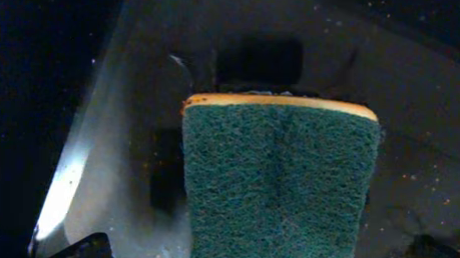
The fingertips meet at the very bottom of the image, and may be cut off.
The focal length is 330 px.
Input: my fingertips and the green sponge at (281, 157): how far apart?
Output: I estimate 29 mm.
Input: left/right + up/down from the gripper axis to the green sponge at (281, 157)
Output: Go 7 mm to the right and 27 mm up.
